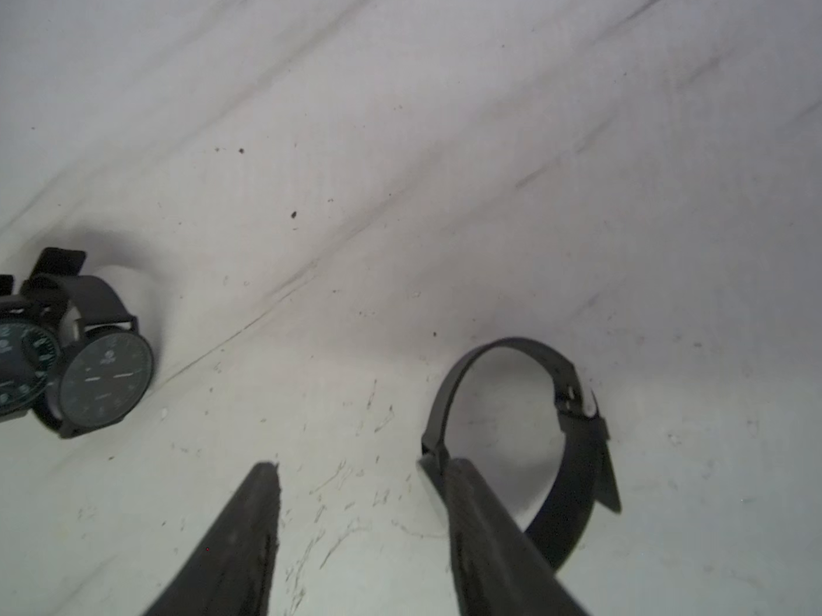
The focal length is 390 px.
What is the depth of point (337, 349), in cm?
17.2
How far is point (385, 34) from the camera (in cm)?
19.3
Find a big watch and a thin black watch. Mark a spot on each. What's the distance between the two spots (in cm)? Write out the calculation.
Big watch: pixel (102, 374), depth ≈ 16.5 cm
Thin black watch: pixel (584, 483), depth ≈ 13.5 cm
Gap across the image ≈ 18.7 cm
Depth gap = 16.5 - 13.5 = 3.0 cm
Total distance = sqrt(gap across the image^2 + depth gap^2) = sqrt(18.7^2 + 3.0^2) = 18.9 cm
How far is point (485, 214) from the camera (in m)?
0.168
